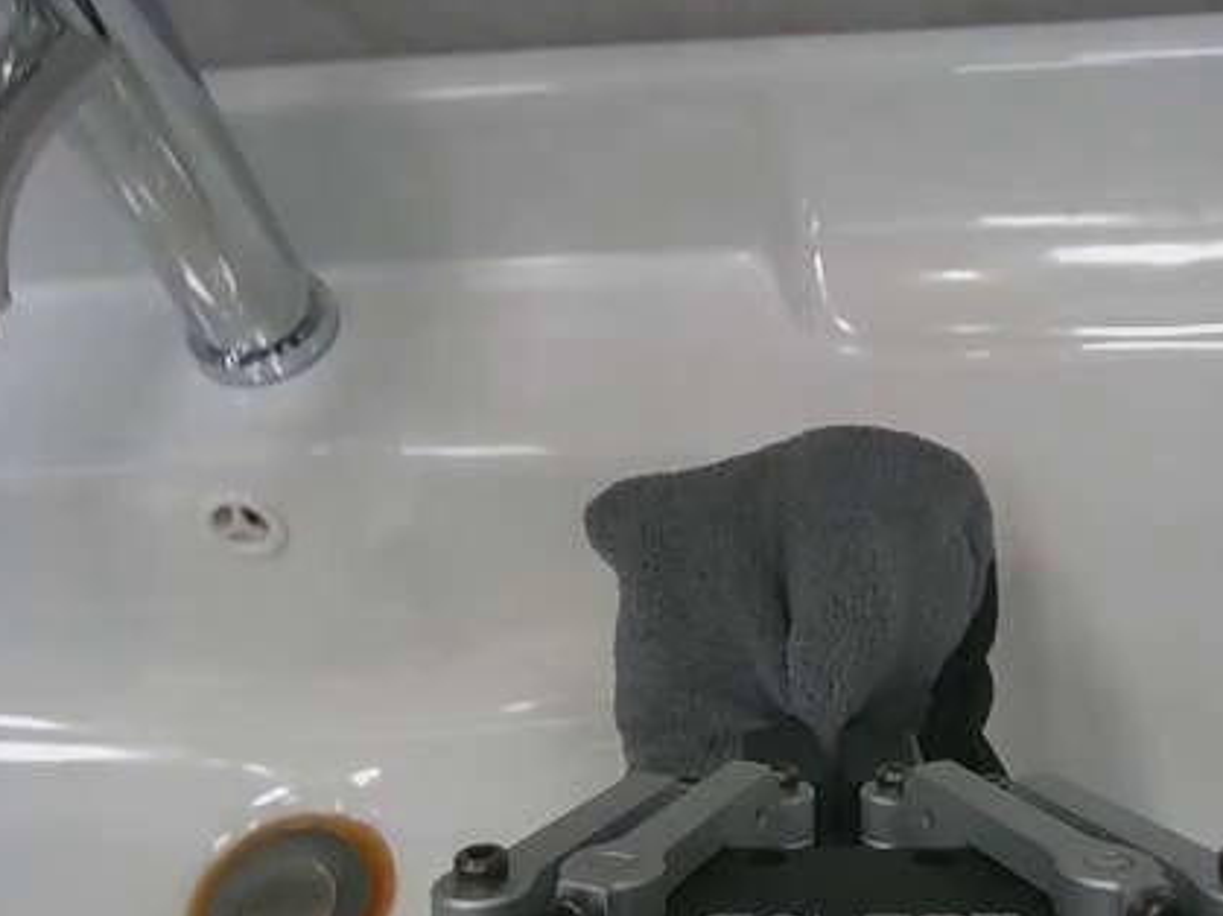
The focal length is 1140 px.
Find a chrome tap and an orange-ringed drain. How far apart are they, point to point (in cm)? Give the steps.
Chrome tap: pixel (124, 112), depth ≈ 31.3 cm
Orange-ringed drain: pixel (293, 899), depth ≈ 40.0 cm
Difference in the image plane ≈ 25.1 cm
Depth difference = 40.0 − 31.3 = 8.7 cm
Distance = √(difference in the image plane² + depth difference²) = √(25.1² + 8.7²) = 26.6 cm
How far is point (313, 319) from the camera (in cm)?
39.2
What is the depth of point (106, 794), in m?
0.417
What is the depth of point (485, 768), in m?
0.412
